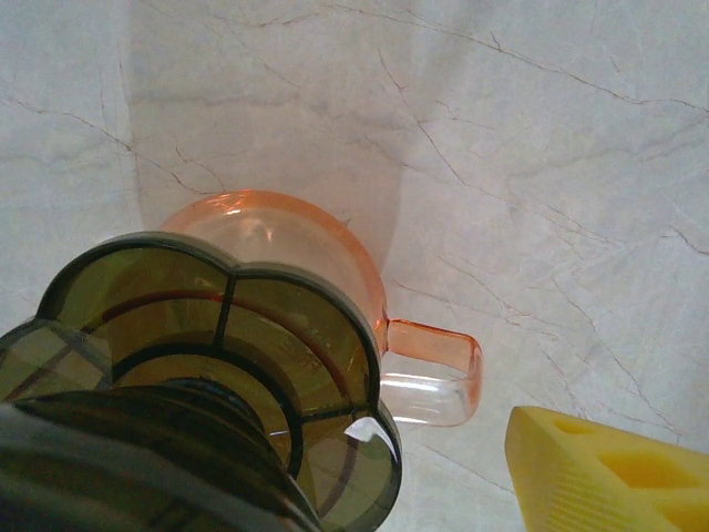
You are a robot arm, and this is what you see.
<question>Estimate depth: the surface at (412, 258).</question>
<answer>approximately 18.4 centimeters</answer>
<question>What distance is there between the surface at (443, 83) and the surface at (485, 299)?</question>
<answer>approximately 9.0 centimeters</answer>
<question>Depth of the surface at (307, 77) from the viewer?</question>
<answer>approximately 16.5 centimeters</answer>
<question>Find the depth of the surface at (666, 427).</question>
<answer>approximately 20.6 centimeters</answer>
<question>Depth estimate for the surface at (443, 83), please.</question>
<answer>approximately 16.6 centimeters</answer>
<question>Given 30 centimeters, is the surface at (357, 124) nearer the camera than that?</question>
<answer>yes</answer>
